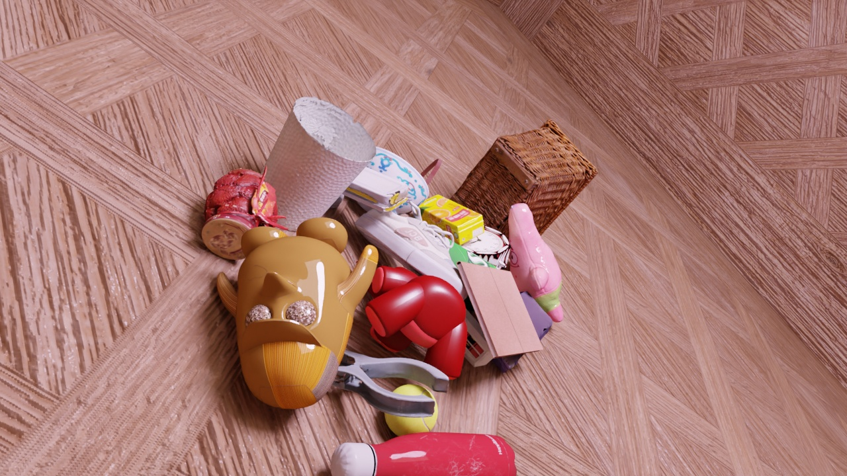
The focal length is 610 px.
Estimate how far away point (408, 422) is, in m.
0.711
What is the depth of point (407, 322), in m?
0.771
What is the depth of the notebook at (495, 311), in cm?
91.9
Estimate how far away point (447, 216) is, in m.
1.081
